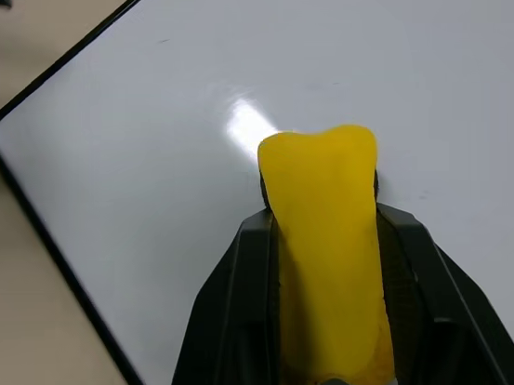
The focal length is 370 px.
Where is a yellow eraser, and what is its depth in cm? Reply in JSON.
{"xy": [326, 260], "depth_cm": 8.7}
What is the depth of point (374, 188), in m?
0.102
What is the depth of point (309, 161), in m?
0.100
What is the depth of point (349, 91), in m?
0.132
